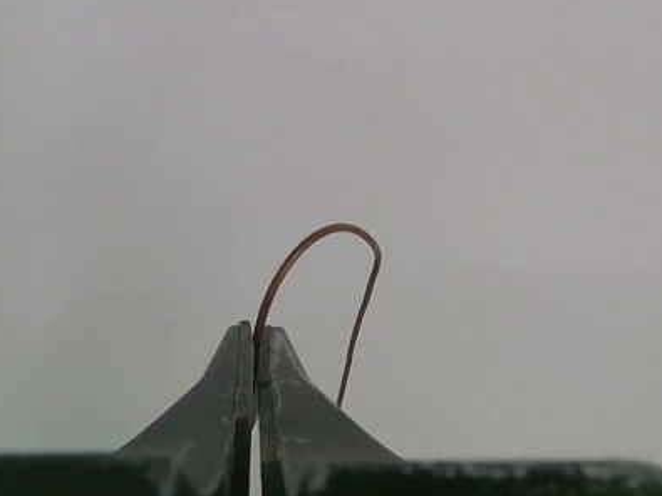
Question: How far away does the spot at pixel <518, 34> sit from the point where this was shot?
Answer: 389 mm

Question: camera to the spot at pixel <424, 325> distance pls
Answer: 509 mm

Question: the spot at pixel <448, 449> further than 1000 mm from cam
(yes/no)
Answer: No

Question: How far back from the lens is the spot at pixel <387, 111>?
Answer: 414 mm

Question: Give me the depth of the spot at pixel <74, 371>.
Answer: 537 mm

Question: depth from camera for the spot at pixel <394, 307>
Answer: 499 mm

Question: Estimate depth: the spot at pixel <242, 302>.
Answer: 496 mm

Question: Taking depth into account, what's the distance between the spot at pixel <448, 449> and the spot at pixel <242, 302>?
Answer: 237 mm

